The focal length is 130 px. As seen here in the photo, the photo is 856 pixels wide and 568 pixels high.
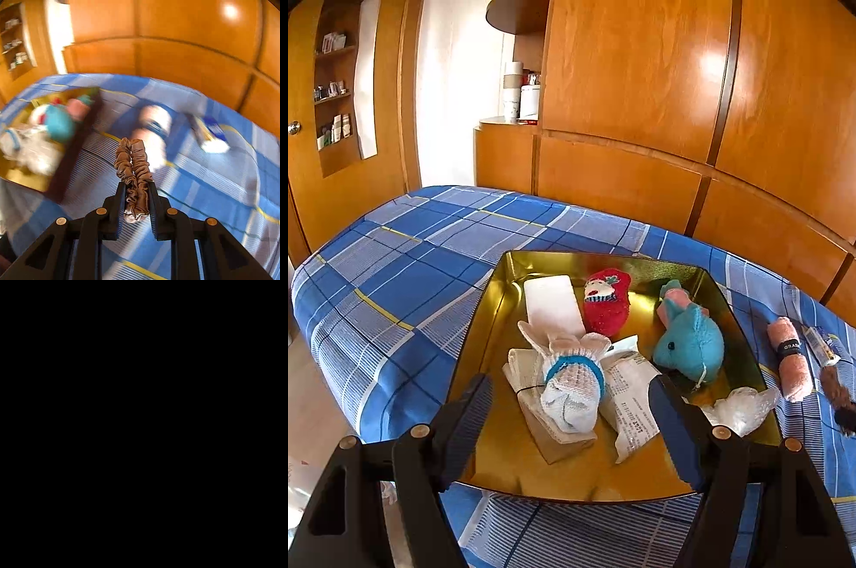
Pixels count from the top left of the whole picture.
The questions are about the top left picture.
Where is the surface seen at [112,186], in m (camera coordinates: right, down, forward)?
(-0.040, 0.067, 0.184)

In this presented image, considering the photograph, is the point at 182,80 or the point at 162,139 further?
the point at 182,80

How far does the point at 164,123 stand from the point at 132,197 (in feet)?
0.55

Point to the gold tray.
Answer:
(20, 176)

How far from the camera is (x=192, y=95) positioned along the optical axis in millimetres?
347

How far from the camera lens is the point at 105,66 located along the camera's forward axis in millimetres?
497

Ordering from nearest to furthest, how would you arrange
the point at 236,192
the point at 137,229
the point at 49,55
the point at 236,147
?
the point at 137,229
the point at 236,192
the point at 236,147
the point at 49,55

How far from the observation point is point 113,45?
409 millimetres

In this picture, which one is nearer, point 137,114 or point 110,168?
point 110,168

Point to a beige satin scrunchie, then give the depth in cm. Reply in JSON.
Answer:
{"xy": [132, 159], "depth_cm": 12.5}

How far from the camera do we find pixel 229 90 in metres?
0.32

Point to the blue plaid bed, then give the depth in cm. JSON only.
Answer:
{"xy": [214, 194], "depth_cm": 17.1}

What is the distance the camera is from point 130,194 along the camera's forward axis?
0.11 metres

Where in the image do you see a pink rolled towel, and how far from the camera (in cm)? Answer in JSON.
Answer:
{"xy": [154, 122], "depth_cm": 22.6}

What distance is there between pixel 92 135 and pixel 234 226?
303mm

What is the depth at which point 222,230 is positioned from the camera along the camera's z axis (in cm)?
5.2

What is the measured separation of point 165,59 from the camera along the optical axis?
36.6 cm

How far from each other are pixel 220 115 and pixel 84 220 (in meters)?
0.33

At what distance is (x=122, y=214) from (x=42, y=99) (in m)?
0.43

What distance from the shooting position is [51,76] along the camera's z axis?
63.2cm

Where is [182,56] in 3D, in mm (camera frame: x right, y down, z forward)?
(128, -255, 331)

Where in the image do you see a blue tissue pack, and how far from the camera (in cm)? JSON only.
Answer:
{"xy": [214, 133], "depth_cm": 22.1}
